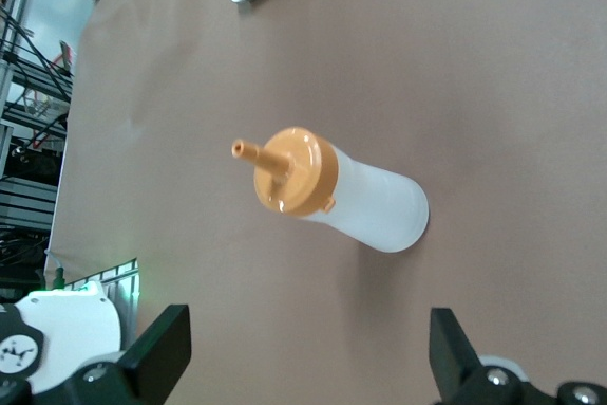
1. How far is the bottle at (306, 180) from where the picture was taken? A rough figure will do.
9 inches.
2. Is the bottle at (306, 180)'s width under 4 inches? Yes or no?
Yes.
